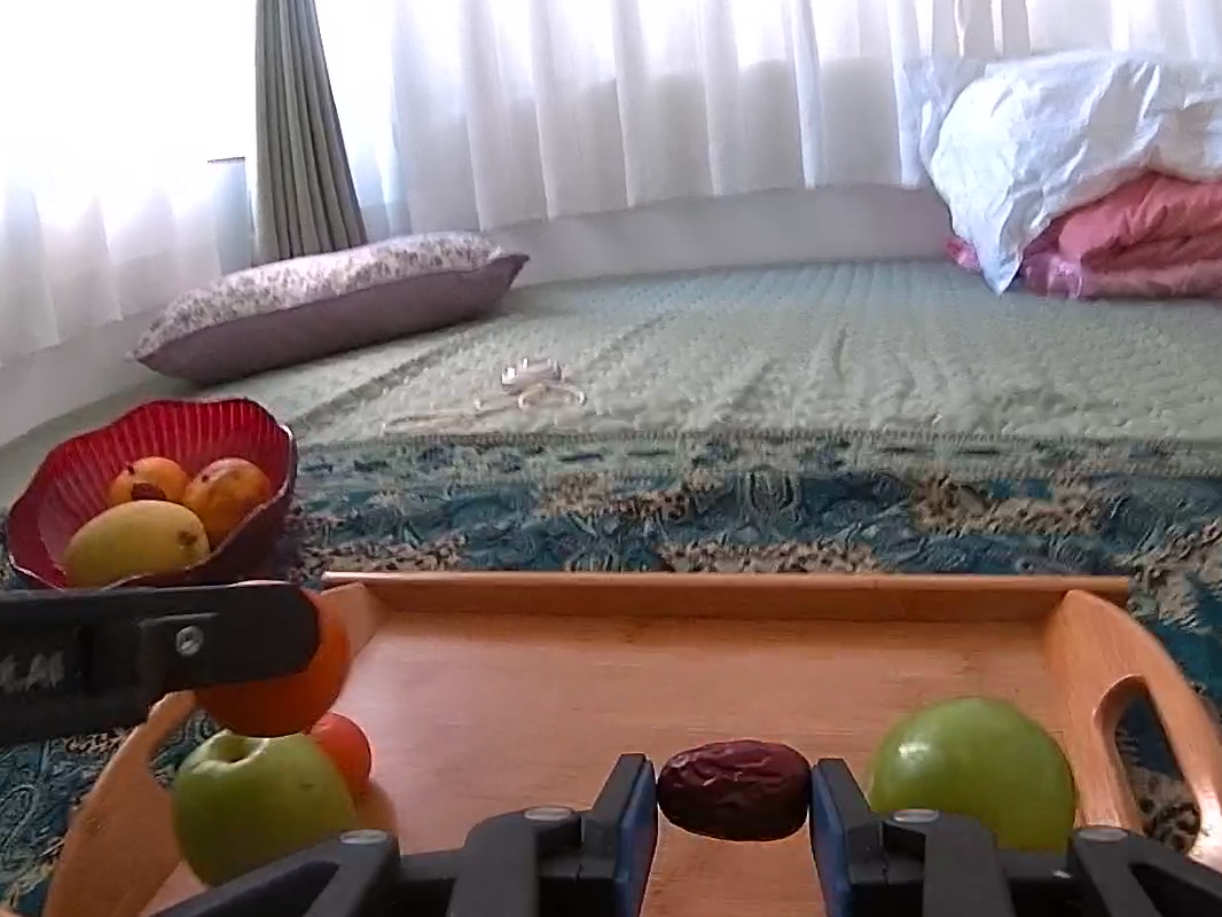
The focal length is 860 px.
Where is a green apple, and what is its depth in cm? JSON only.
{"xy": [257, 807], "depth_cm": 20.2}
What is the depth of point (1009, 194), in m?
1.16
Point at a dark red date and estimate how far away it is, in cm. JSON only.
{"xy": [735, 790], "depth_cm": 12.9}
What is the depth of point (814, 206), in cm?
153.9
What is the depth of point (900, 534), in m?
0.44
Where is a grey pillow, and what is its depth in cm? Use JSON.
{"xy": [331, 297], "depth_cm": 120.3}
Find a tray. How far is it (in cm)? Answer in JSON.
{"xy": [721, 641], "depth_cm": 35.3}
